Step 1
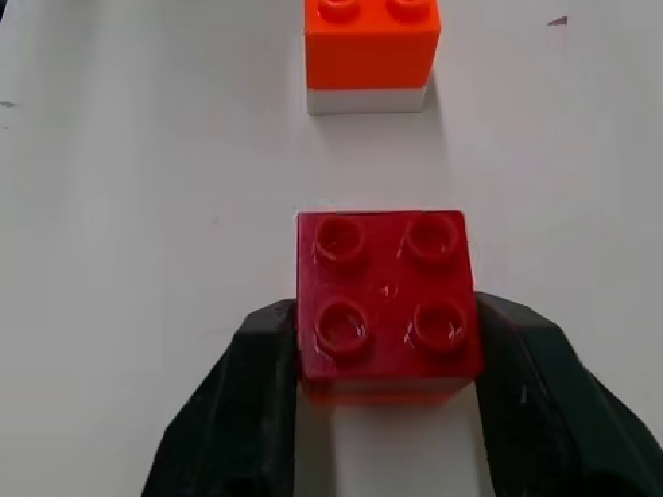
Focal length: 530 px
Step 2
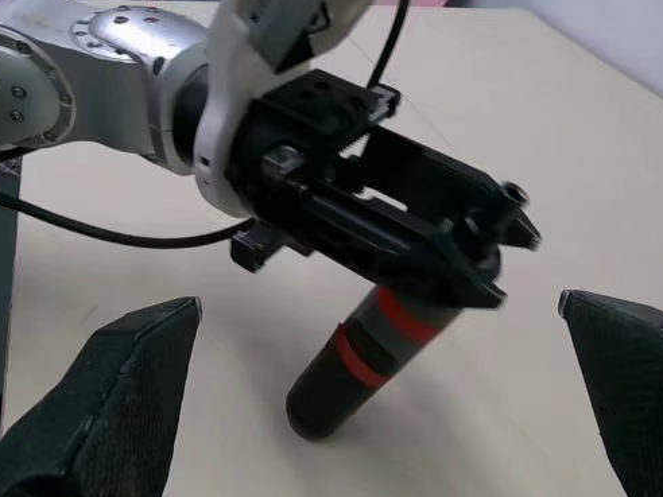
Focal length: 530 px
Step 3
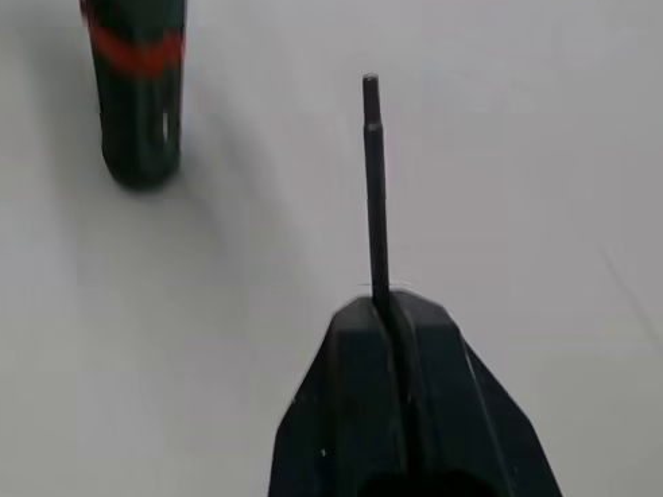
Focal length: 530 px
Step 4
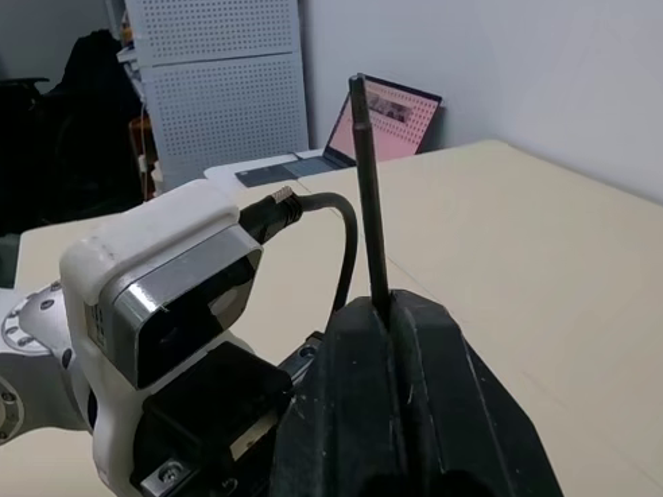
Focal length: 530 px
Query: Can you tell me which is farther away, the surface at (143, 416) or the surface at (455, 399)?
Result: The surface at (143, 416).
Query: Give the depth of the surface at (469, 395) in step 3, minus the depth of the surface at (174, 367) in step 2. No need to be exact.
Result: -2 cm.
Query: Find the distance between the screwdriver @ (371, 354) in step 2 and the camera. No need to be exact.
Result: ~21 cm.
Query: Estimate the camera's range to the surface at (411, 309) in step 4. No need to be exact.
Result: ~8 cm.
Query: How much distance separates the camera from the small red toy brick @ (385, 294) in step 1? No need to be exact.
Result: ~9 cm.
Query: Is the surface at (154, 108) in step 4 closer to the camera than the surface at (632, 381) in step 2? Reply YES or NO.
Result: NO.
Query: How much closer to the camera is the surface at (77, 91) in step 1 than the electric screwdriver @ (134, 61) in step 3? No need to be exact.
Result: 4 cm.
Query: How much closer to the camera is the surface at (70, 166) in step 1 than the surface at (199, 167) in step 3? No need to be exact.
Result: 11 cm.
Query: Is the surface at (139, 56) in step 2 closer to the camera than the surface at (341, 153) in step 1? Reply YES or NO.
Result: NO.
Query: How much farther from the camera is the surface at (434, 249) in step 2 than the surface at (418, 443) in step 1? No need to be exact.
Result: 6 cm.
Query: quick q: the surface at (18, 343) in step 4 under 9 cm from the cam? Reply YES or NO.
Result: NO.
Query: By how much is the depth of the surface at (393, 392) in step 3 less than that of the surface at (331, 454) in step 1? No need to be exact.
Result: 4 cm.
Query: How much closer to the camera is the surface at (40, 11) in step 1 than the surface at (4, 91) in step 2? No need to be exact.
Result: 5 cm.
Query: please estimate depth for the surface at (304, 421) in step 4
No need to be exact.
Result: ~7 cm.
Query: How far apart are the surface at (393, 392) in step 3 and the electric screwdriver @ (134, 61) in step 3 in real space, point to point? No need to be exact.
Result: ~17 cm.
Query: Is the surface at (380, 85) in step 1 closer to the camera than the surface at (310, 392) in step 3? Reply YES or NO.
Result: NO.
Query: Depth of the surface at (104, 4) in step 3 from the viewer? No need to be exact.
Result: ~18 cm.
